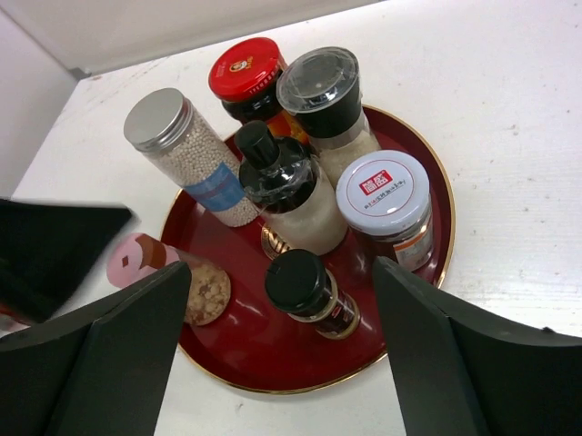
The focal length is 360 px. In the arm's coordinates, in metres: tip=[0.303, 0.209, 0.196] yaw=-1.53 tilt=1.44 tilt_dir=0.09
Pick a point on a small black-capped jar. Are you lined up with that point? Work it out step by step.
Small black-capped jar: pixel (302, 288)
Where the gripper would land if lowered vertically: (369, 349)
Gap right in the image ≈ -0.015 m
Gap up in the image ≈ 0.017 m
Image right, in the arm's axes = (cos(yaw), sin(yaw)) = (cos(-1.53), sin(-1.53)) = (0.041, -0.999)
Image up, in the arm's axes = (-sin(yaw), cos(yaw)) = (0.999, 0.041)
Move = gap right · image right + gap up · image up = -0.015 · (0.041, -0.999) + 0.017 · (0.999, 0.041) = (0.016, 0.016) m
Target = tip + move = (0.303, 0.209) + (0.016, 0.016) = (0.319, 0.225) m
Length of the move = √(0.016² + 0.016²) = 0.023 m
Lined up (within 0.02 m)? 0.023 ≥ 0.02, so no
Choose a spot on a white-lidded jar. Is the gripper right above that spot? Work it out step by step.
White-lidded jar: pixel (383, 191)
Where the gripper would land if lowered vertically: (369, 349)
Gap right in the image ≈ 0.040 m
Gap up in the image ≈ 0.078 m
Image right, in the arm's axes = (cos(yaw), sin(yaw)) = (cos(-1.53), sin(-1.53)) = (0.041, -0.999)
Image up, in the arm's axes = (-sin(yaw), cos(yaw)) = (0.999, 0.041)
Move = gap right · image right + gap up · image up = 0.040 · (0.041, -0.999) + 0.078 · (0.999, 0.041) = (0.080, -0.037) m
Target = tip + move = (0.303, 0.209) + (0.080, -0.037) = (0.383, 0.172) m
Length of the move = √(0.080² + (-0.037)²) = 0.088 m
Lined up (within 0.02 m)? 0.088 ≥ 0.02, so no
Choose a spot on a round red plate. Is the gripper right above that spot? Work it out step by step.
Round red plate: pixel (257, 350)
Where the gripper would land if lowered vertically: (369, 349)
Gap right in the image ≈ -0.100 m
Gap up in the image ≈ 0.009 m
Image right, in the arm's axes = (cos(yaw), sin(yaw)) = (cos(-1.53), sin(-1.53)) = (0.041, -0.999)
Image up, in the arm's axes = (-sin(yaw), cos(yaw)) = (0.999, 0.041)
Move = gap right · image right + gap up · image up = -0.100 · (0.041, -0.999) + 0.009 · (0.999, 0.041) = (0.005, 0.100) m
Target = tip + move = (0.303, 0.209) + (0.005, 0.100) = (0.308, 0.309) m
Length of the move = √(0.005² + 0.100²) = 0.100 m
Lined up (within 0.02 m)? 0.100 ≥ 0.02, so no
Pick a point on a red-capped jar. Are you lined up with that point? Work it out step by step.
Red-capped jar: pixel (243, 77)
Where the gripper would land if lowered vertically: (369, 349)
Gap right in the image ≈ -0.046 m
Gap up in the image ≈ 0.185 m
Image right, in the arm's axes = (cos(yaw), sin(yaw)) = (cos(-1.53), sin(-1.53)) = (0.041, -0.999)
Image up, in the arm's axes = (-sin(yaw), cos(yaw)) = (0.999, 0.041)
Move = gap right · image right + gap up · image up = -0.046 · (0.041, -0.999) + 0.185 · (0.999, 0.041) = (0.183, 0.054) m
Target = tip + move = (0.303, 0.209) + (0.183, 0.054) = (0.486, 0.263) m
Length of the move = √(0.183² + 0.054²) = 0.191 m
Lined up (within 0.02 m)? 0.191 ≥ 0.02, so no
